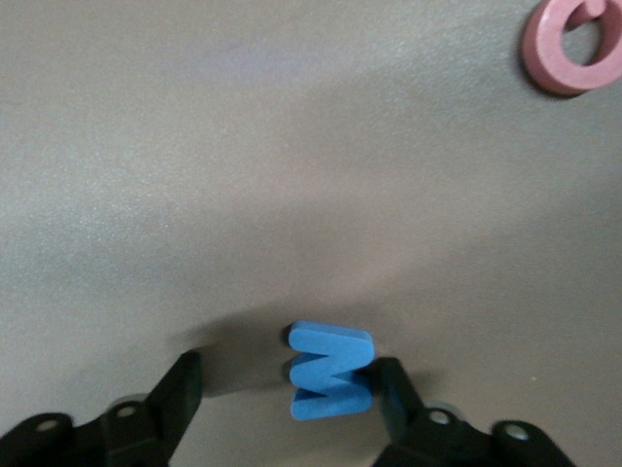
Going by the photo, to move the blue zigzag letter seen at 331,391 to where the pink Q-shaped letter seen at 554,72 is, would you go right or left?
Right.
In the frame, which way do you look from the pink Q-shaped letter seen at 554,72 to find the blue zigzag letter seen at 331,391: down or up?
Down.
